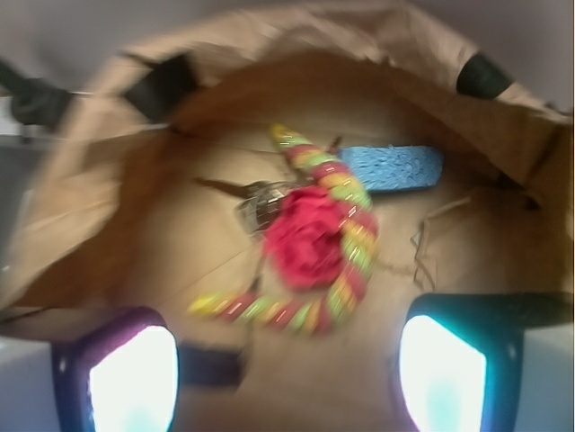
Operator: the depth at the spot at pixel [356, 215]? A rough figure will do.
Robot: 148mm
Operator: What's the z-distance of the spot at pixel [298, 288] from the camera? A rough figure will do.
Robot: 190mm
Operator: camera to the spot at pixel [335, 351] distance pls
A rough figure will do.
Robot: 186mm
Operator: the spot at pixel [470, 129] further than 200mm from cam
Reply YES or NO.
Robot: NO
Operator: Say which is nearer to the lens: the spot at pixel [317, 250] or the spot at pixel [468, 290].
Robot: the spot at pixel [317, 250]
Operator: Distance of the spot at pixel [529, 264] from the lens? A rough figure will do.
Robot: 167mm
